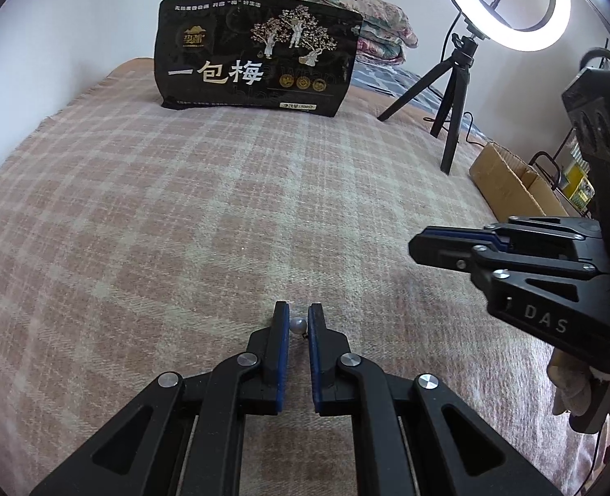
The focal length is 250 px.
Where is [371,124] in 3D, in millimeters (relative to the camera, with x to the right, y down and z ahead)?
(94, -171, 316)

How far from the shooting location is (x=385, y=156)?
26.4 cm

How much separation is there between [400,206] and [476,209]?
12.6 centimetres

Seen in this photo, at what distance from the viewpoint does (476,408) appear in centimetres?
11.3

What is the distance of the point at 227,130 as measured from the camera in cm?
22.5

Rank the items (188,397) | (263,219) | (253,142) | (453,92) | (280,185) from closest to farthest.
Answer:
(188,397), (263,219), (280,185), (253,142), (453,92)

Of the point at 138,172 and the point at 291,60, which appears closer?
the point at 138,172

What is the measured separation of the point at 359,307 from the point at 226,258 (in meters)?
0.08

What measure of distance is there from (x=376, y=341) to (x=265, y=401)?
88 mm

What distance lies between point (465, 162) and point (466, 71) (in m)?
0.15

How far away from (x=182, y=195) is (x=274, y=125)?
0.459ft

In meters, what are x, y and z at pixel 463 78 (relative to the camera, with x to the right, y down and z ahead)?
(0.217, -0.227, 0.233)

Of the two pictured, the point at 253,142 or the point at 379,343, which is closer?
the point at 379,343

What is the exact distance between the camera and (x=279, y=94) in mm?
263

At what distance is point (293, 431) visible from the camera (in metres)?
0.10

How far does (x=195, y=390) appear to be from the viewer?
6.2 cm

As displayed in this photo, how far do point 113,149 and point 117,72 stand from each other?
332mm

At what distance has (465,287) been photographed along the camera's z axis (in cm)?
17.2

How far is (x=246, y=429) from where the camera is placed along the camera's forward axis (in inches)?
3.61

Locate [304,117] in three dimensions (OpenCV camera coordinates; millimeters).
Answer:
(0, -160, 282)

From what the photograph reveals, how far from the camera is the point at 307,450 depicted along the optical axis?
9.1 centimetres

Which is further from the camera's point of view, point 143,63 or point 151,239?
point 143,63

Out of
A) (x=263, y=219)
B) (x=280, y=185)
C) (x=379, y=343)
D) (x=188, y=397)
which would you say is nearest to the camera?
(x=188, y=397)
